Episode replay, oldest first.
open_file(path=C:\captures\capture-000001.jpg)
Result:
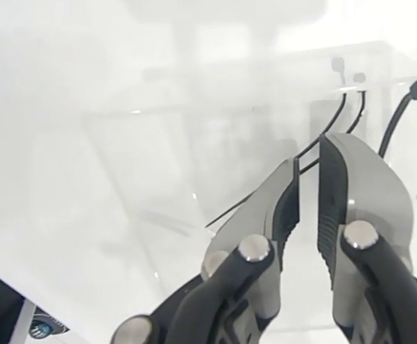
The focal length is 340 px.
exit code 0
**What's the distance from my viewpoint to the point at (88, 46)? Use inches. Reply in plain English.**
In camera coordinates, the point at (88, 46) has a depth of 5.3 inches.

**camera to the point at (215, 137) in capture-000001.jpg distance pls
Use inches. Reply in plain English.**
The point at (215, 137) in capture-000001.jpg sits 5.4 inches from the camera.

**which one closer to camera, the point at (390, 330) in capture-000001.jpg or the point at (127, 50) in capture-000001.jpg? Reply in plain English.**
Checking the point at (390, 330) in capture-000001.jpg against the point at (127, 50) in capture-000001.jpg, the one with less depth is the point at (390, 330) in capture-000001.jpg.

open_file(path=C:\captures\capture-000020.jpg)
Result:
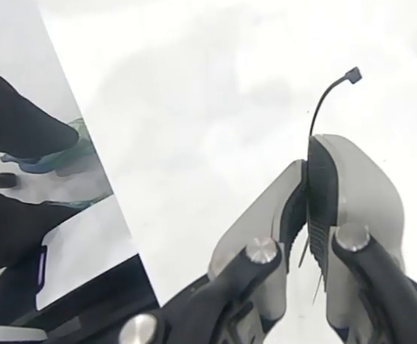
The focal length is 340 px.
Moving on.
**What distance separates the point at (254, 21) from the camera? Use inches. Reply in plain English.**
As far as I can tell, the point at (254, 21) is 12.1 inches from the camera.

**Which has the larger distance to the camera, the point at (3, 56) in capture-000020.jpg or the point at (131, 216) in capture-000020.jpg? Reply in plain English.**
As for the point at (3, 56) in capture-000020.jpg and the point at (131, 216) in capture-000020.jpg, the farther away is the point at (3, 56) in capture-000020.jpg.

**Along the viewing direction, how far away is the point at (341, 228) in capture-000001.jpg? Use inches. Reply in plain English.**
The point at (341, 228) in capture-000001.jpg sits 3.0 inches from the camera.

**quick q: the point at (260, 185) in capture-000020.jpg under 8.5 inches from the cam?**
No.

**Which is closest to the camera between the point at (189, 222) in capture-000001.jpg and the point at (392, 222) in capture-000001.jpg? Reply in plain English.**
The nearer to the camera, of the point at (189, 222) in capture-000001.jpg and the point at (392, 222) in capture-000001.jpg, is the point at (392, 222) in capture-000001.jpg.

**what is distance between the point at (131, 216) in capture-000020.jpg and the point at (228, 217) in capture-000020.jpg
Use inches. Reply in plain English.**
The 3D distance between the point at (131, 216) in capture-000020.jpg and the point at (228, 217) in capture-000020.jpg comes to 3.6 inches.

